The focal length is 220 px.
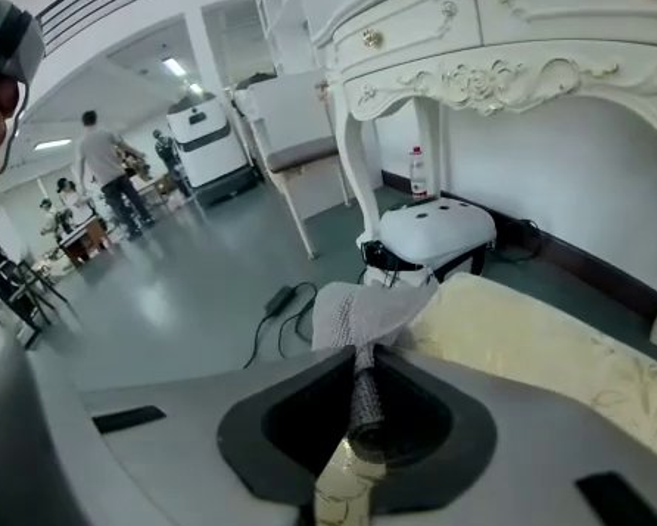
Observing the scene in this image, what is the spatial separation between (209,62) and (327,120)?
2291 mm

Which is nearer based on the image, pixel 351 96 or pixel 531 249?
pixel 351 96

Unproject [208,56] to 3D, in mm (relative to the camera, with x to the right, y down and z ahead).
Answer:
(-1509, -2270, 1814)

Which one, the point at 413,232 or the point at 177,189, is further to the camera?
the point at 177,189

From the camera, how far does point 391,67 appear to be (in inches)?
11.36

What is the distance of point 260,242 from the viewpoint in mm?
1234

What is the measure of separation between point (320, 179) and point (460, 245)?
2.937 feet

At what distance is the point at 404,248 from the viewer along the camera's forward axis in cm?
51.8

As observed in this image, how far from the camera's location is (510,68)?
134 mm

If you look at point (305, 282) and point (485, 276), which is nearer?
point (485, 276)

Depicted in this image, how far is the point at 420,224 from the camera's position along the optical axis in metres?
0.500

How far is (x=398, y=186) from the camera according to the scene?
1203 mm

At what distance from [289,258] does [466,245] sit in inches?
29.88

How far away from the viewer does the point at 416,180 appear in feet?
2.884

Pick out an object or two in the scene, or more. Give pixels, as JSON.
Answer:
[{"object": "cushioned seat", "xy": [588, 383]}, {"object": "cloth", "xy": [364, 320]}]

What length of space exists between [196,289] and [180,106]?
5.614 ft

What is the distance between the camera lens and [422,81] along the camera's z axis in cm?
25.3

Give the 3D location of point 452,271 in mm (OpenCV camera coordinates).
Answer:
(319, 30, 519)
